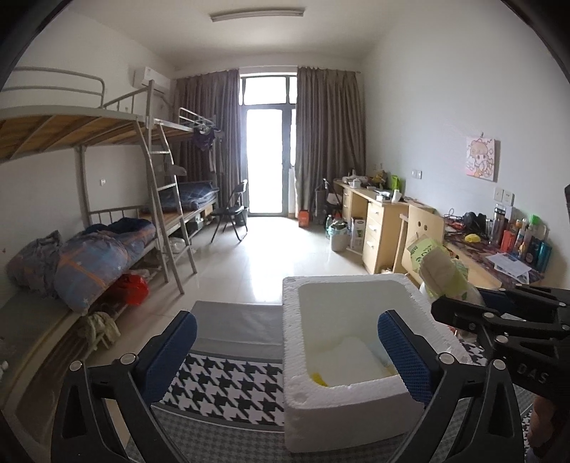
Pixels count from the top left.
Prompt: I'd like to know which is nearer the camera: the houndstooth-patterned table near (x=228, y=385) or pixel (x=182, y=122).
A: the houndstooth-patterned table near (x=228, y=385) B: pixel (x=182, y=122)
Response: A

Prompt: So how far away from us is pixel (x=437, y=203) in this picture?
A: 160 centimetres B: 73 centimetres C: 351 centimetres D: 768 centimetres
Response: A

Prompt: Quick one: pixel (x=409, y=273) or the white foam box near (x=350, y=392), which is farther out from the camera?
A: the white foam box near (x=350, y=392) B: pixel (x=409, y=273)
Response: B

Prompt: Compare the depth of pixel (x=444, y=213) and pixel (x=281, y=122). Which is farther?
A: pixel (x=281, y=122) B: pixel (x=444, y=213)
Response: A

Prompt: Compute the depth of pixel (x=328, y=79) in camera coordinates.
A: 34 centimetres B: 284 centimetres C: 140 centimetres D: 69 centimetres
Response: B

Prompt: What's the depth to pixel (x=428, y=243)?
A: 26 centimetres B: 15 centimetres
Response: B

